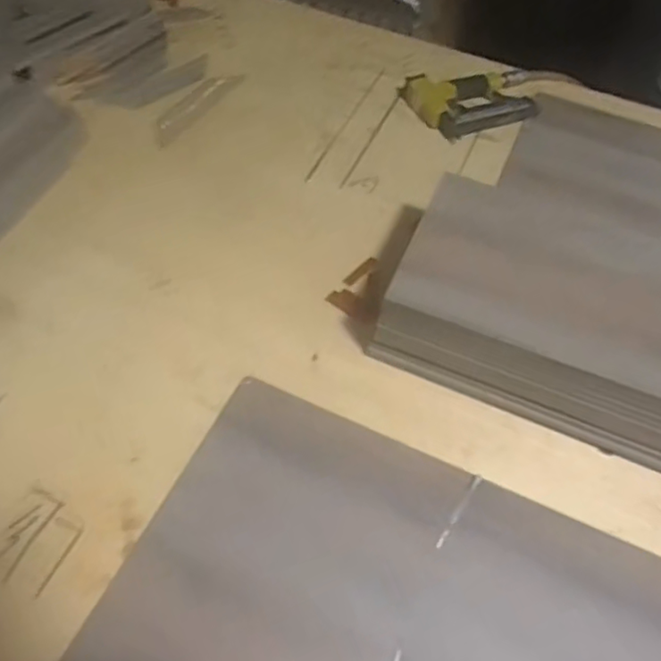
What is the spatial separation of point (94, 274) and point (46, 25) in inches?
21.78

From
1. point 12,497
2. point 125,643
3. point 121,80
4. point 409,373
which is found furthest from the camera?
point 121,80

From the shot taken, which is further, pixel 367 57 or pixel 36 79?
pixel 367 57

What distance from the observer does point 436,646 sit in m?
0.572

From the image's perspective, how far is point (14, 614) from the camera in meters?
0.565

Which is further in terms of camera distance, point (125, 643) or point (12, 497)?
point (12, 497)

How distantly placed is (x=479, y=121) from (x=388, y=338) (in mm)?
553

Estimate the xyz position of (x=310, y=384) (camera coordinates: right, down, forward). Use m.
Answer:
(-0.024, 0.064, 0.738)

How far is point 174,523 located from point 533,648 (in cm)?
35.9

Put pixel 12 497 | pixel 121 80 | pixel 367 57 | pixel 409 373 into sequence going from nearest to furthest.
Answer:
pixel 12 497 → pixel 409 373 → pixel 121 80 → pixel 367 57

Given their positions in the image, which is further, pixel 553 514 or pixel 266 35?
pixel 266 35

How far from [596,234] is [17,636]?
2.444 feet

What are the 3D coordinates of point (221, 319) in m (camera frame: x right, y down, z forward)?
(-0.134, -0.014, 0.772)

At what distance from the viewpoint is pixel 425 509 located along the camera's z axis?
0.645 meters

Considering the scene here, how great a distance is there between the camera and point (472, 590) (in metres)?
0.605

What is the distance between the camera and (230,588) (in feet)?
1.881

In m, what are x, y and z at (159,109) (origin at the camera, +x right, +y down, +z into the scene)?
(-0.277, -0.358, 1.010)

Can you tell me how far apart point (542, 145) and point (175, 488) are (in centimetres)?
81.5

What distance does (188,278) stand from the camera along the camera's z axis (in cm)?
80.3

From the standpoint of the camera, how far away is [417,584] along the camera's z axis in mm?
601

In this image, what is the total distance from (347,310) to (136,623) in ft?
1.393

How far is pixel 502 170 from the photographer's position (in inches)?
41.47

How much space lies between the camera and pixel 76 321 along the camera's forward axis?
75.4 cm
